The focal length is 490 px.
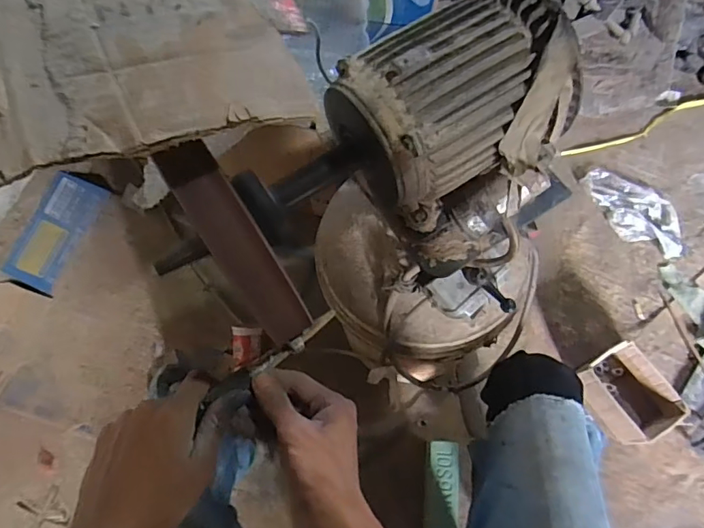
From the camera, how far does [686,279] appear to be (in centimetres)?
105.0

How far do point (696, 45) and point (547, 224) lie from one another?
2.199 ft

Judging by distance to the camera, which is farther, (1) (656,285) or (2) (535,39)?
(1) (656,285)

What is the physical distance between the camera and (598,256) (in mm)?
1080

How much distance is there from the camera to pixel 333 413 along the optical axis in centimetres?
36.8

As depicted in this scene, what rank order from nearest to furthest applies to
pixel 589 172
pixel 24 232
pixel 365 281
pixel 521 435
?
1. pixel 521 435
2. pixel 365 281
3. pixel 24 232
4. pixel 589 172

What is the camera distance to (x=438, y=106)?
0.342 metres

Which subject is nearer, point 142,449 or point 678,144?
point 142,449

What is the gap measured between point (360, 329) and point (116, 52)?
18.48 inches

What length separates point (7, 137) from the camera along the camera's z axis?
0.770 ft

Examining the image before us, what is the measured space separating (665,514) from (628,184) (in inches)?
26.91

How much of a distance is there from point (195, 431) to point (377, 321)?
322 mm

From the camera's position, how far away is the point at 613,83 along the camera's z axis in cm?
111.9

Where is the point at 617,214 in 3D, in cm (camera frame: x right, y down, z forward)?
(60.3, -11.2, 110.2)

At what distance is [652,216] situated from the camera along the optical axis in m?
1.094

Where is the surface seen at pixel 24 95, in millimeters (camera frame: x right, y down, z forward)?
(-163, -84, 246)

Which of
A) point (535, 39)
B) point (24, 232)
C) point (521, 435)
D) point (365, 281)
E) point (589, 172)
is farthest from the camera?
point (589, 172)

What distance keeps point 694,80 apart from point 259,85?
4.494ft

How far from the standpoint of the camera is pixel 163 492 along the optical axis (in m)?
0.330

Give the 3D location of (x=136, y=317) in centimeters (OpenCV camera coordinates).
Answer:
(-45.9, 11.4, 106.0)

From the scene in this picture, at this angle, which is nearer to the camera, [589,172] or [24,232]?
[24,232]

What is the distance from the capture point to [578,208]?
3.639ft

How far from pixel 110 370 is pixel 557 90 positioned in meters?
0.985
